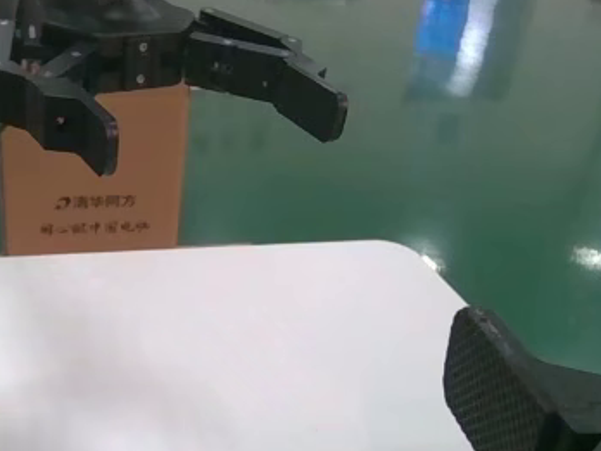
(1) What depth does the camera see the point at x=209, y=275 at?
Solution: 905 mm
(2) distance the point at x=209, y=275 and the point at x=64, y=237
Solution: 902 mm
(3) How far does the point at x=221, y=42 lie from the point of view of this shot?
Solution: 352 mm
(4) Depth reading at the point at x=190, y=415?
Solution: 689 mm
